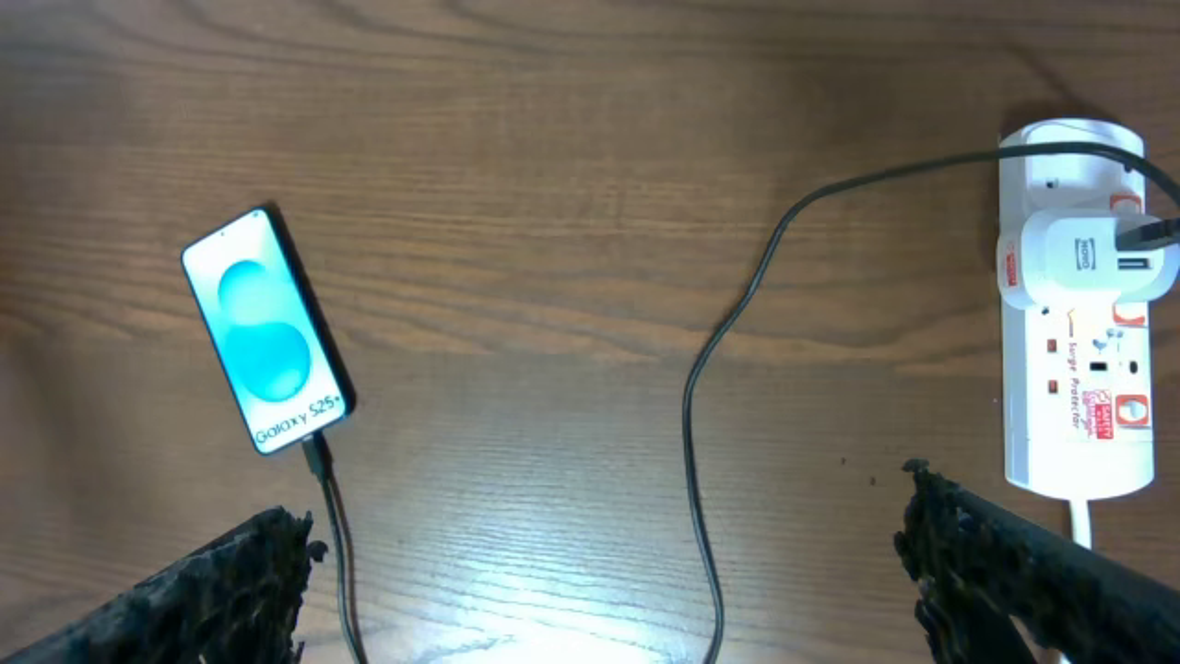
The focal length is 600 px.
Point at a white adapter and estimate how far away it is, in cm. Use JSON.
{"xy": [1079, 286], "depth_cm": 28.4}
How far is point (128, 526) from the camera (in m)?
0.42
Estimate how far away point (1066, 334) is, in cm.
31.3
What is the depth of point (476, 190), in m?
0.39
